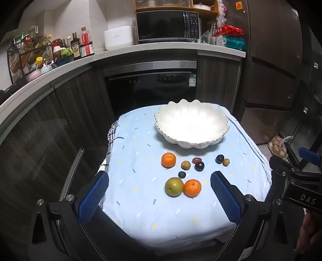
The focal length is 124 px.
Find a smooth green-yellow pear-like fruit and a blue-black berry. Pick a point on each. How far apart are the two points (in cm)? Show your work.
Smooth green-yellow pear-like fruit: pixel (174, 186), depth ≈ 27.7 cm
Blue-black berry: pixel (182, 175), depth ≈ 33.2 cm
Difference across the image ≈ 3.1 cm
Depth difference = 33.2 − 27.7 = 5.5 cm
Distance = √(difference across the image² + depth difference²) = √(3.1² + 5.5²) = 6.3 cm
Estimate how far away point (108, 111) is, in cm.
83.7
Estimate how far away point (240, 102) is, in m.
0.738
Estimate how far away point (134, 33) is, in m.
0.702
